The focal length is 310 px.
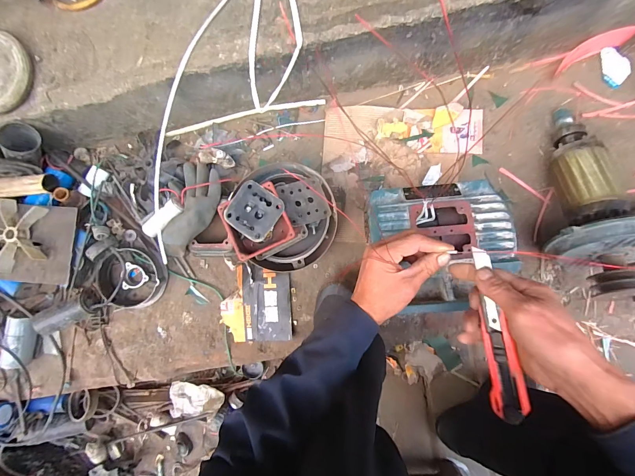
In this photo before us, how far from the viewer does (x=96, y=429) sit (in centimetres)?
81.0

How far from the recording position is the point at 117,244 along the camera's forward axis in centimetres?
64.7

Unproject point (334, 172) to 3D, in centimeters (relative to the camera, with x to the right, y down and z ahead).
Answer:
(3.4, -13.5, 63.8)

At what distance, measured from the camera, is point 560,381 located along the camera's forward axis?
287mm

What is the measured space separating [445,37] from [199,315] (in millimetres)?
706

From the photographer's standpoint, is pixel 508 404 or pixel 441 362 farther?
pixel 441 362

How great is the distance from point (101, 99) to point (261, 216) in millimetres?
360

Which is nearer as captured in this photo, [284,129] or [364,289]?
[364,289]

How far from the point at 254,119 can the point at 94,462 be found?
0.925 metres

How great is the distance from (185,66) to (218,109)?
0.133m

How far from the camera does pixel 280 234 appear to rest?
1.893ft

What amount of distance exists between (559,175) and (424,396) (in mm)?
562

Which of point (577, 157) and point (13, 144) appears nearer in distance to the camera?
point (577, 157)

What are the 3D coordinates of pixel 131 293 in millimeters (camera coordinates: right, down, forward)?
(-400, 119, 672)

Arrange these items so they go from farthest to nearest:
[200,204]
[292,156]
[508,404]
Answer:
[292,156] > [200,204] > [508,404]

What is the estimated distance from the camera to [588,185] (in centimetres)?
50.8

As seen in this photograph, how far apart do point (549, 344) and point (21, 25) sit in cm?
91.1

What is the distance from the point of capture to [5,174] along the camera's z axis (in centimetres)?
61.2

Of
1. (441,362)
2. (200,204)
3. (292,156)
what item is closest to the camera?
(200,204)

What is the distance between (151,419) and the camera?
799 millimetres

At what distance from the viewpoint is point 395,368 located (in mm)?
764

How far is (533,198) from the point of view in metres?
0.600

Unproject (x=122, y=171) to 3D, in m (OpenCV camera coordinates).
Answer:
(-0.429, -0.145, 0.685)
